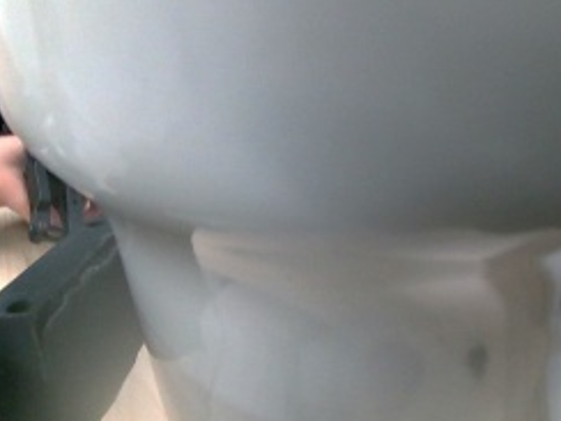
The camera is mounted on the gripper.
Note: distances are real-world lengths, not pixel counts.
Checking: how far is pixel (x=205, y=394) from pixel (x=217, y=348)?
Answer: Approximately 1 cm
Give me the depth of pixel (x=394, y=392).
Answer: Approximately 6 cm
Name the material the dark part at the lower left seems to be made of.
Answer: Probably dark plastic
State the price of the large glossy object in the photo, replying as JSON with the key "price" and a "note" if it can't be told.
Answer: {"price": null, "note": "The price can't be told from the photo."}
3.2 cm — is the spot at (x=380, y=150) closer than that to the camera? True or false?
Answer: False
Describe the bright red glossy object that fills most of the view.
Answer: The glossy object filling most of the view is whitish-grey, not red.
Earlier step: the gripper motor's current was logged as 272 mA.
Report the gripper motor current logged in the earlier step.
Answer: The gripper motor's current was logged as 272 mA.
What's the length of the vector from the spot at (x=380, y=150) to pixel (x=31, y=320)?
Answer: Approximately 5 cm
